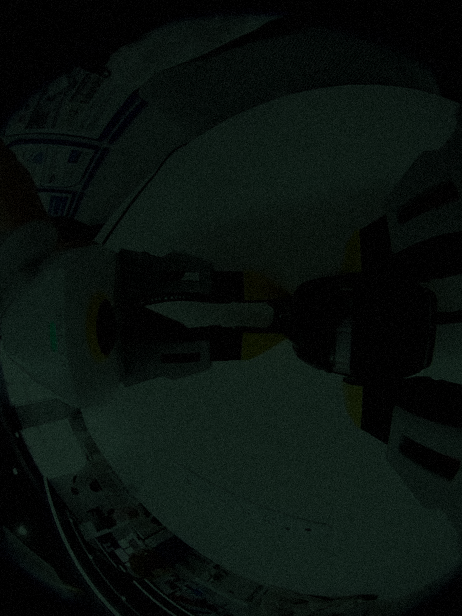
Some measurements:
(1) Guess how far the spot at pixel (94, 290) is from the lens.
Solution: The spot at pixel (94, 290) sits about 2.5 inches away.
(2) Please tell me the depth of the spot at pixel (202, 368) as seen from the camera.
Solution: Close to 5.3 inches.
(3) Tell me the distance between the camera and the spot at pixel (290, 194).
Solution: About 6.4 inches.
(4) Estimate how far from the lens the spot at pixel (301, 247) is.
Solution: 6.4 inches.
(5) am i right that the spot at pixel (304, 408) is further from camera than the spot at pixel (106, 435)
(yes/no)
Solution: No.
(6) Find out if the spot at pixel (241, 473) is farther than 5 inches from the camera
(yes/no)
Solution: Yes.
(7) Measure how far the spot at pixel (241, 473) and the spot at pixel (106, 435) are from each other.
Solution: That's roughly 31.7 inches.
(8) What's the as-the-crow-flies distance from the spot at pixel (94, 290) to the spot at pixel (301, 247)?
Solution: Estimated: 6.1 inches.
